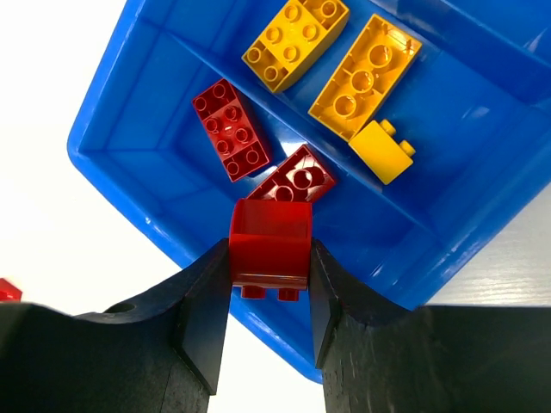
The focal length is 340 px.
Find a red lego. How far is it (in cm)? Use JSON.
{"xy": [225, 112], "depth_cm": 22.1}
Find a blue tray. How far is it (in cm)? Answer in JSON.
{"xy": [471, 102], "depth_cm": 19.4}
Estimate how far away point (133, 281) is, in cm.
30.1
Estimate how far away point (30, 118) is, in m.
0.310
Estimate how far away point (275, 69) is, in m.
0.206
